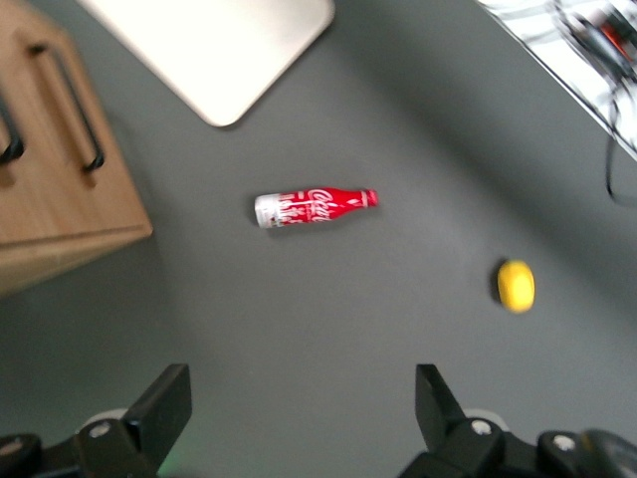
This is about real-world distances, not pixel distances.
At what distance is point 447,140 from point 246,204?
355mm

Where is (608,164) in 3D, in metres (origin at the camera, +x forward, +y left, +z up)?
(0.653, -0.491, 0.129)

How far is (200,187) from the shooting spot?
0.646 meters

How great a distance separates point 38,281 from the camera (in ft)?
2.099

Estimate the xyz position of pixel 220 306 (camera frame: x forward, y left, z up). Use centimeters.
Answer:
(66.9, 17.9, -11.6)

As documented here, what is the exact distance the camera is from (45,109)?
48.1 cm

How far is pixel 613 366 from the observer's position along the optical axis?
695 mm

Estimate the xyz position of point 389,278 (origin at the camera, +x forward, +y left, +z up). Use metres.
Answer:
(0.668, -0.116, -0.067)

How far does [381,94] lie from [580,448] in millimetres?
619

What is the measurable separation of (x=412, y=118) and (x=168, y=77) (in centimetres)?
40.6

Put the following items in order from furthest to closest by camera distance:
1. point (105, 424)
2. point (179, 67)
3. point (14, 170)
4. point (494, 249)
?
point (494, 249) > point (179, 67) > point (14, 170) > point (105, 424)

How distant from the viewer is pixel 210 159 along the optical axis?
641mm

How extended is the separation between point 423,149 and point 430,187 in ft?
0.212

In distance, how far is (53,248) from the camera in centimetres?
40.2

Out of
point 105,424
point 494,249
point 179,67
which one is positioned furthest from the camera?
point 494,249

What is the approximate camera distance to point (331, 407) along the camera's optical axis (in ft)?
2.274

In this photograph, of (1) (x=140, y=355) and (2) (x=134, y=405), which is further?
(1) (x=140, y=355)

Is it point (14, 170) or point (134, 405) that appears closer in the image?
point (134, 405)

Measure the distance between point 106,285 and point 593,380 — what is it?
893 mm

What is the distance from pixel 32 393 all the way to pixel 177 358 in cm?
27.1

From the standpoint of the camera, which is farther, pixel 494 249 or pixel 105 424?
pixel 494 249

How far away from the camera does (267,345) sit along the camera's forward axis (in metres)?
0.678

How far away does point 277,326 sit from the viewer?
674 millimetres
